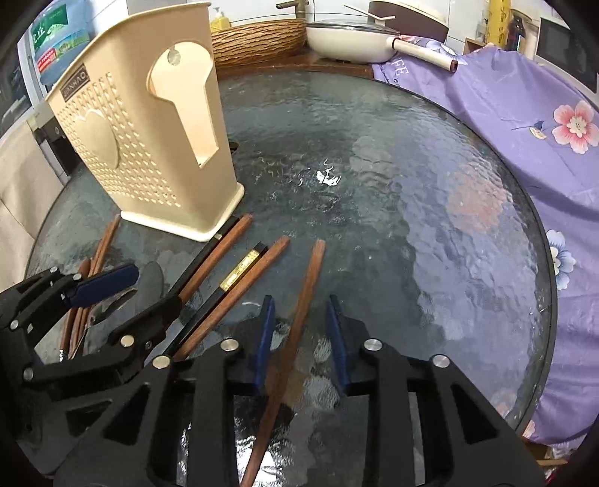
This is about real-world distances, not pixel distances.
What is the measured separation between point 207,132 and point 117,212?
0.539 feet

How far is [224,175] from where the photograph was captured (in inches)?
6.36

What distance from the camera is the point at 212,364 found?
0.219 feet

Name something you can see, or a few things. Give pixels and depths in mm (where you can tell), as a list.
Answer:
- round glass table (373,187)
- white pan (347,41)
- cream utensil holder (149,150): 97 mm
- woven basket (257,36)
- purple flowered cloth (524,112)
- single brown chopstick (306,284): 142 mm

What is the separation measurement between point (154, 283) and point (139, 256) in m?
0.036

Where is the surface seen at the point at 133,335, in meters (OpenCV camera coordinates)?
(-0.078, 0.044, 0.081)

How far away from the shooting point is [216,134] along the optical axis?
13.6 centimetres

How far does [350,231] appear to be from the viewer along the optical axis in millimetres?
165

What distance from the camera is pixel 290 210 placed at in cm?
17.9

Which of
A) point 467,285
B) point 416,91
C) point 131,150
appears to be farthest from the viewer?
point 416,91

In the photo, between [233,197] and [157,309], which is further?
[233,197]

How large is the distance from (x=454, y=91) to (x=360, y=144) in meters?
0.431

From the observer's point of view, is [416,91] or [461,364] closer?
[461,364]

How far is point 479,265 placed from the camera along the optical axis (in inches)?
5.49

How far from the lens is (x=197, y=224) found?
6.12 inches

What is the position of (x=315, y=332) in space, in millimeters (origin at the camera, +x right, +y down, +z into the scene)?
(9, 52, 125)

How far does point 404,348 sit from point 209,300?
4.78 inches

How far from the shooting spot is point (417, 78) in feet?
1.418
